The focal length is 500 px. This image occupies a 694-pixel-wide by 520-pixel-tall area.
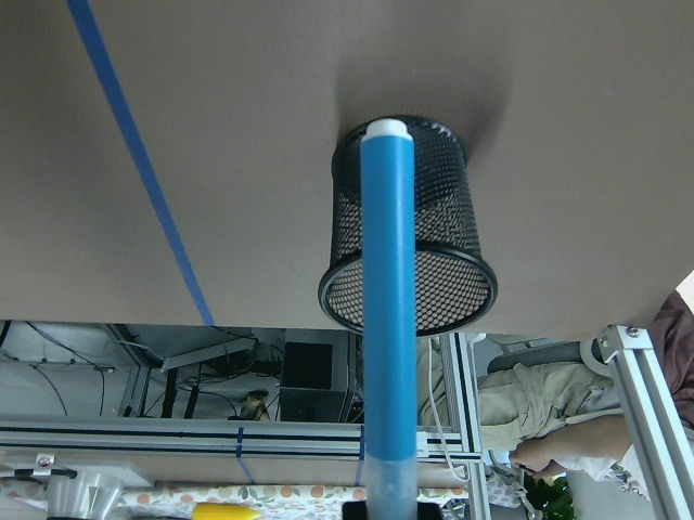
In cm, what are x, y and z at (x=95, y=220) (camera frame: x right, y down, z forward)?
(-19.0, -2.9, 37.8)

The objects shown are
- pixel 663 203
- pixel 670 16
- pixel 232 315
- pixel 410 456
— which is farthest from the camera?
pixel 232 315

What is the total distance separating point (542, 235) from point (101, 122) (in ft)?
1.067

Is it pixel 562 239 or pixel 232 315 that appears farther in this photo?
pixel 232 315

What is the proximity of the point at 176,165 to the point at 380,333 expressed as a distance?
0.714ft

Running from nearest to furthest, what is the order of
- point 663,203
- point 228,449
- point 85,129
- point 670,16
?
1. point 670,16
2. point 85,129
3. point 663,203
4. point 228,449

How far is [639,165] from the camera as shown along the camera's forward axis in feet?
1.091

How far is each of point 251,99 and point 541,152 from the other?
187mm

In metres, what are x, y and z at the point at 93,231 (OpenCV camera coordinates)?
(-0.198, -0.021, 0.390)

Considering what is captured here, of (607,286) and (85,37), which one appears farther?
(607,286)

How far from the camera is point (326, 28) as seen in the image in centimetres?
26.3

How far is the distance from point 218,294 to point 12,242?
16.9 cm

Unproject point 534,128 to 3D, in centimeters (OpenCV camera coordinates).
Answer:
(11.6, -8.1, 31.1)

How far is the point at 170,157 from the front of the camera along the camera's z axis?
32.8 cm

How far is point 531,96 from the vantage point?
0.295 metres

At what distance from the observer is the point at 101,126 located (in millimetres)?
308

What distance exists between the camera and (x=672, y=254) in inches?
16.23

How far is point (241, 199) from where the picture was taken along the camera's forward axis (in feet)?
1.190

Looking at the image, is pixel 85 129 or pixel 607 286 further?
pixel 607 286

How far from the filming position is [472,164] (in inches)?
13.19

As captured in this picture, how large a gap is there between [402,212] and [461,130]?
0.145 meters

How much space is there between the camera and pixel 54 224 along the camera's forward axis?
1.256 feet

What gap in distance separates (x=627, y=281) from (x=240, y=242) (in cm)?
34.2
